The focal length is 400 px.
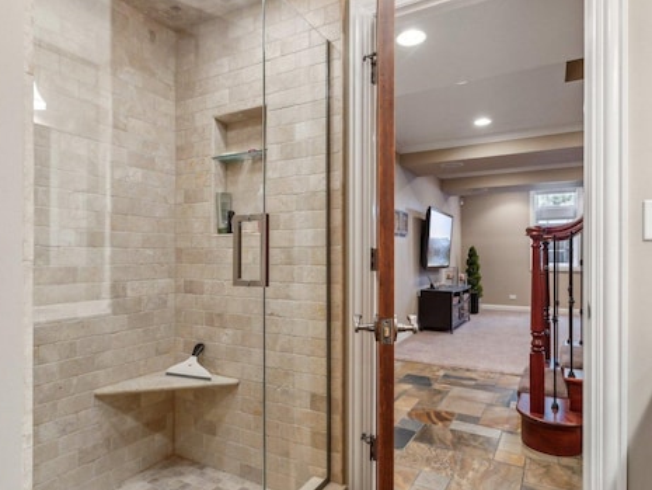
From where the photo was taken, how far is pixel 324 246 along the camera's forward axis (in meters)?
1.82

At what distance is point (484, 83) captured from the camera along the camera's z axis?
3.57 meters

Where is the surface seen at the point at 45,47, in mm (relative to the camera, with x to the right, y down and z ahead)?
(-1256, -884, 1777)

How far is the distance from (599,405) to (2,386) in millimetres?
1558

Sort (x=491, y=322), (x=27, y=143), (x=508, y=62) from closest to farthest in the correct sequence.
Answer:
(x=27, y=143) < (x=508, y=62) < (x=491, y=322)

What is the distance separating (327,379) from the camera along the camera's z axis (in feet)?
5.93

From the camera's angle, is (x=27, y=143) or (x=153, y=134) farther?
(x=153, y=134)

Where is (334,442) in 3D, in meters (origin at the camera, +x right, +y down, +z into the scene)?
(0.04, 0.88, 1.77)

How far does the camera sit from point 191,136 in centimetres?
228

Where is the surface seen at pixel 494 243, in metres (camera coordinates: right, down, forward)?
(3.67, -0.02, 8.86)

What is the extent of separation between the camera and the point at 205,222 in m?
2.27

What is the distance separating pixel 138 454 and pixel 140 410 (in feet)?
0.71

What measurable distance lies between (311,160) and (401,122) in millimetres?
3035

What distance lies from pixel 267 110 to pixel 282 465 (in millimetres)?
1726

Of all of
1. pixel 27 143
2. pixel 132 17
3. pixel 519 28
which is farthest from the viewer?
pixel 519 28

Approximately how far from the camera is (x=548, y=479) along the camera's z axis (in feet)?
6.92

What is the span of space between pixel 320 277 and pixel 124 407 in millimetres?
1251

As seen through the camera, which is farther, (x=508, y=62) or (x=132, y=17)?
(x=508, y=62)

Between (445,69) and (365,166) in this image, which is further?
(445,69)

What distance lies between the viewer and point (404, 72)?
3.14 m

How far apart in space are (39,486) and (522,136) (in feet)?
18.2

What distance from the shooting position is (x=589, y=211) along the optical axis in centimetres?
136

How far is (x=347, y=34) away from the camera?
5.81ft
